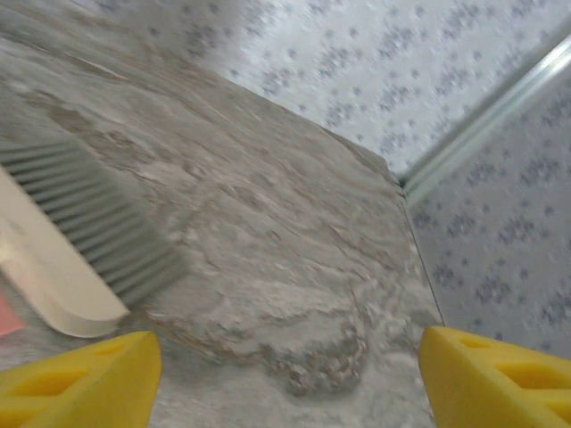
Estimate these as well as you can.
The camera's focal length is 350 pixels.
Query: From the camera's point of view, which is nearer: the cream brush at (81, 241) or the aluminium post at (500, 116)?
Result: It looks like the cream brush is nearer.
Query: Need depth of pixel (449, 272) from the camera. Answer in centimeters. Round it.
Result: Depth: 53 centimeters.
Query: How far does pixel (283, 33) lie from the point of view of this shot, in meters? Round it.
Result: Estimated at 0.46 meters.
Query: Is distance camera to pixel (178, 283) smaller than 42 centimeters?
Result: Yes
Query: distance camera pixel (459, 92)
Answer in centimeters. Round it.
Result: Its depth is about 54 centimeters.
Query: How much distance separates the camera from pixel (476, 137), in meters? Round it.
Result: Close to 0.55 meters.
